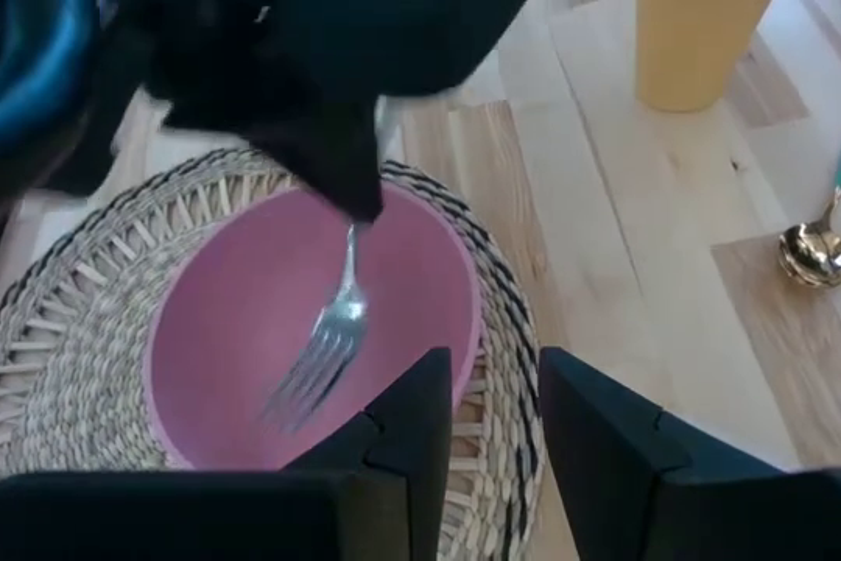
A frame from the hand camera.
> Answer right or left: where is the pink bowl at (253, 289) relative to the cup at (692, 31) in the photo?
left
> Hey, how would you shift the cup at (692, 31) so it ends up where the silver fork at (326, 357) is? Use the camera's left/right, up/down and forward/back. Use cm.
left: 20.1; down: 17.8; forward: 0.7
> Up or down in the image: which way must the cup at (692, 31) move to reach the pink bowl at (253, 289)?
down
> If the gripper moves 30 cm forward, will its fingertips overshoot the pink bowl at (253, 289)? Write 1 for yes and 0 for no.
1
